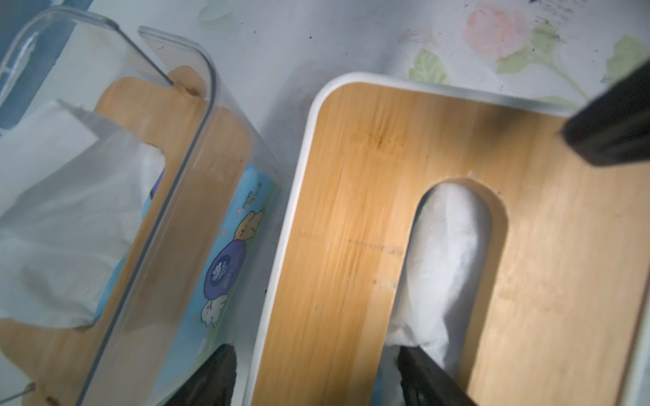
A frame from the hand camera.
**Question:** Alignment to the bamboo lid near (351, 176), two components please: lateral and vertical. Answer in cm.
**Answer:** 1.3 cm to the right / 6.1 cm up.

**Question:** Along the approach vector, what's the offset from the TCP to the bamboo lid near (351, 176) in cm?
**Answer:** ~2.4 cm.

